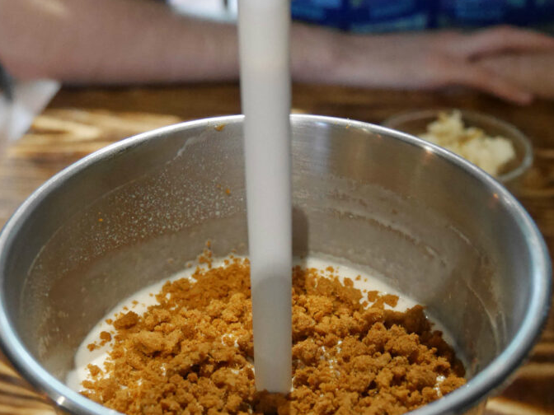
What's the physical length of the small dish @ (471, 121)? 6.2 centimeters.
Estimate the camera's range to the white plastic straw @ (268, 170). 22.0 centimeters.
